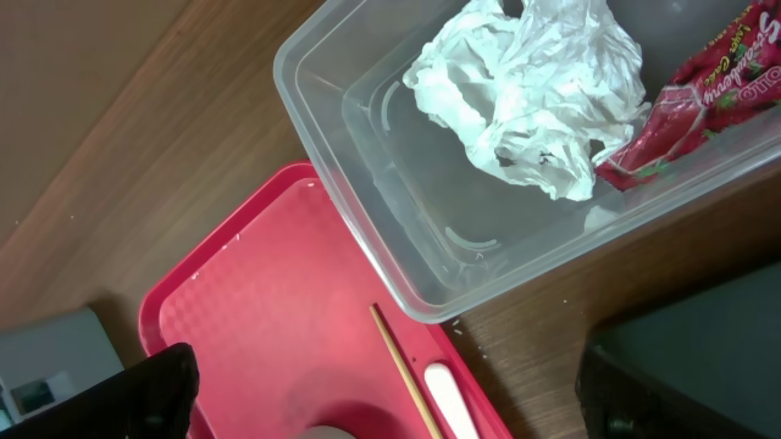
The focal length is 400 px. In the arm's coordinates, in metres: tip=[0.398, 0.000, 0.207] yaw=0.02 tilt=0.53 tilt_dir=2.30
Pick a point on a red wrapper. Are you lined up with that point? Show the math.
Red wrapper: pixel (723, 89)
Where the gripper would land: (489, 257)
Error right in the image ≈ 0.133 m
Error up in the image ≈ 0.106 m
Image right, in the arm's axes = (cos(yaw), sin(yaw)) = (cos(0.02), sin(0.02)) = (1.000, 0.020)
Image up, in the arm's axes = (-sin(yaw), cos(yaw)) = (-0.020, 1.000)
Move = error right × image right + error up × image up = 0.133 × (1.000, 0.020) + 0.106 × (-0.020, 1.000) = (0.131, 0.109) m
New position = tip + move = (0.398, 0.000) + (0.131, 0.109) = (0.529, 0.109) m
Distance to move = √(0.131² + 0.109²) = 0.170 m
Lined up (within 0.02 m)? 0.170 ≥ 0.02, so no
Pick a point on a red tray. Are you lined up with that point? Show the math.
Red tray: pixel (264, 299)
Where the gripper would land: (489, 257)
Error right in the image ≈ -0.207 m
Error up in the image ≈ -0.053 m
Image right, in the arm's axes = (cos(yaw), sin(yaw)) = (cos(0.02), sin(0.02)) = (1.000, 0.020)
Image up, in the arm's axes = (-sin(yaw), cos(yaw)) = (-0.020, 1.000)
Move = error right × image right + error up × image up = -0.207 × (1.000, 0.020) + (-0.053) × (-0.020, 1.000) = (-0.206, -0.057) m
New position = tip + move = (0.398, 0.000) + (-0.206, -0.057) = (0.192, -0.057) m
Distance to move = √((-0.206)² + (-0.057)²) = 0.214 m
Lined up (within 0.02 m)? 0.214 ≥ 0.02, so no
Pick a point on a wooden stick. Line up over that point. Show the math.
Wooden stick: pixel (413, 389)
Where the gripper would land: (489, 257)
Error right in the image ≈ -0.058 m
Error up in the image ≈ -0.112 m
Image right, in the arm's axes = (cos(yaw), sin(yaw)) = (cos(0.02), sin(0.02)) = (1.000, 0.020)
Image up, in the arm's axes = (-sin(yaw), cos(yaw)) = (-0.020, 1.000)
Move = error right × image right + error up × image up = -0.058 × (1.000, 0.020) + (-0.112) × (-0.020, 1.000) = (-0.056, -0.113) m
New position = tip + move = (0.398, 0.000) + (-0.056, -0.113) = (0.342, -0.113) m
Distance to move = √((-0.056)² + (-0.113)²) = 0.126 m
Lined up before the move (within 0.02 m)? 0.126 ≥ 0.02, so no
